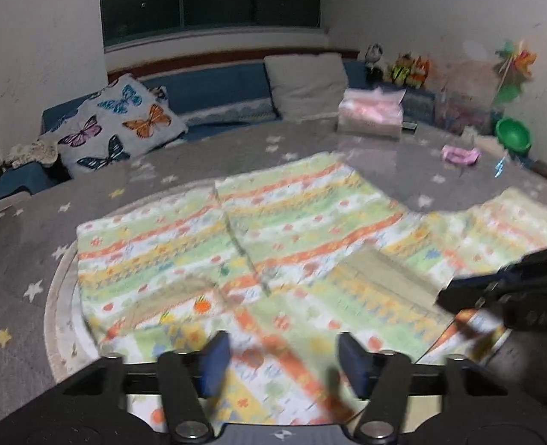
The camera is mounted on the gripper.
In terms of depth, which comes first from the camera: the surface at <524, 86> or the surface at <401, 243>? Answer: The surface at <401, 243> is closer to the camera.
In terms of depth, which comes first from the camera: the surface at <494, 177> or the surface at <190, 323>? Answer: The surface at <190, 323> is closer to the camera.
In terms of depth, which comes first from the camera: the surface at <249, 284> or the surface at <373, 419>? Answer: The surface at <373, 419> is closer to the camera.
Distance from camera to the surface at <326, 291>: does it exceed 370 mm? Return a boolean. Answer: false
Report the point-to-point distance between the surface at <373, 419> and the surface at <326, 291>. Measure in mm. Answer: Approximately 166 mm.
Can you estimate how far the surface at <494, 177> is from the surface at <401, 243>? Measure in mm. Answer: About 312 mm.
